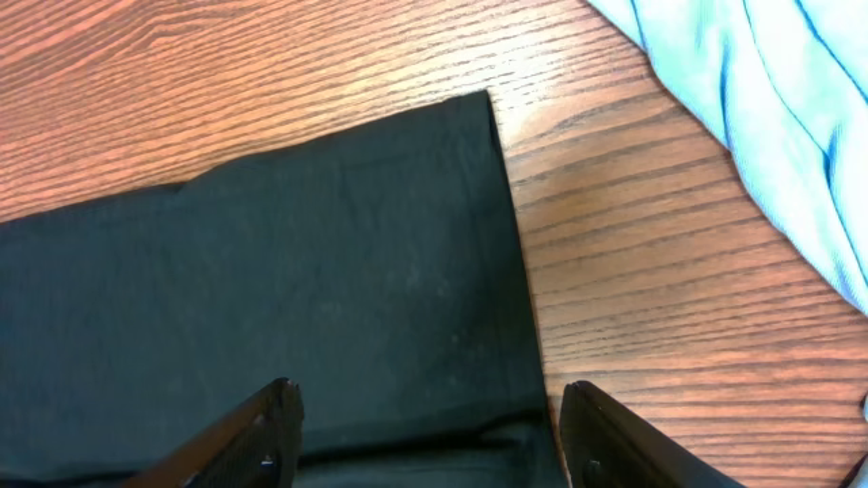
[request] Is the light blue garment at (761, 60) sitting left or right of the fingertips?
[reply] right
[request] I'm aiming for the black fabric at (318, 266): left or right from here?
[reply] left
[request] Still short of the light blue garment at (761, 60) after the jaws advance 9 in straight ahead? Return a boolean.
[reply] false
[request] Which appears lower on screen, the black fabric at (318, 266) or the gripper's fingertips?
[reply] the gripper's fingertips
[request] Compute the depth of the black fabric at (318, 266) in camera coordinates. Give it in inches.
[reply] 8.9 in
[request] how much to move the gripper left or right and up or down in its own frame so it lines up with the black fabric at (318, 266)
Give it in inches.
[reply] left 2.3 in; down 1.3 in
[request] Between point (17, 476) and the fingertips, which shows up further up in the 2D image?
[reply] the fingertips
